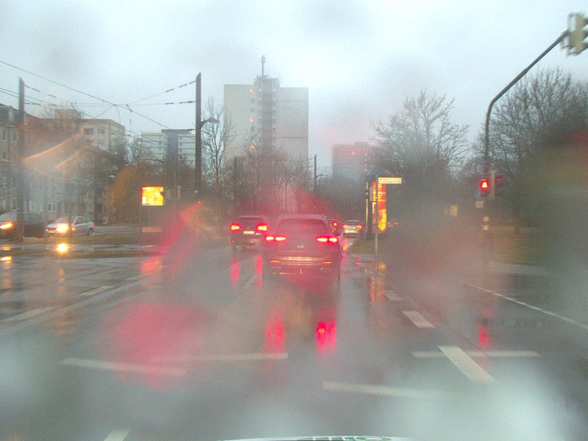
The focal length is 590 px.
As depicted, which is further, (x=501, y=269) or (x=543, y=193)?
(x=543, y=193)

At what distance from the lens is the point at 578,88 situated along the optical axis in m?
34.7

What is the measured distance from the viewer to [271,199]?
42.7 ft

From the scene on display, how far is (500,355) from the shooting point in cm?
674

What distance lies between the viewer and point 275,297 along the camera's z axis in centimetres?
1303

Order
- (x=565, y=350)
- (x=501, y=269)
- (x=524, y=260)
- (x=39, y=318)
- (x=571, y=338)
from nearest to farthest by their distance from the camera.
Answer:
(x=565, y=350) → (x=571, y=338) → (x=39, y=318) → (x=501, y=269) → (x=524, y=260)

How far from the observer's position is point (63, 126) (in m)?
36.5

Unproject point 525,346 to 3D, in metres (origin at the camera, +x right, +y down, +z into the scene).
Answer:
(2.86, 1.48, 7.25)

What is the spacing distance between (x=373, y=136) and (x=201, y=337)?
766 inches

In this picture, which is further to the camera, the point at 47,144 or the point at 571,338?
the point at 47,144

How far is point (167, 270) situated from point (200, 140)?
7.10 meters

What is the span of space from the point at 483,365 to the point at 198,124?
26.3 metres

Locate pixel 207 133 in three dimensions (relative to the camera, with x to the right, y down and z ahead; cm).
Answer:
(-510, -491, 3527)

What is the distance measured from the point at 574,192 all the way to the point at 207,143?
90.2 feet

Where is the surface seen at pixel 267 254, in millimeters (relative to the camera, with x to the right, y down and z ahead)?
(-583, 716, 12980)

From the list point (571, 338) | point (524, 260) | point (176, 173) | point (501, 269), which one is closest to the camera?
point (571, 338)

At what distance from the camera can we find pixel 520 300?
38.7ft

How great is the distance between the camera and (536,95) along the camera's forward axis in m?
43.8

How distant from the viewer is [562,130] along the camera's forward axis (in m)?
34.9

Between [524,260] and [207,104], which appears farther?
[207,104]

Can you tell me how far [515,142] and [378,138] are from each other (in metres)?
23.3

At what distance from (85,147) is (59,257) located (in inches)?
806

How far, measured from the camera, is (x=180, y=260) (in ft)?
90.0
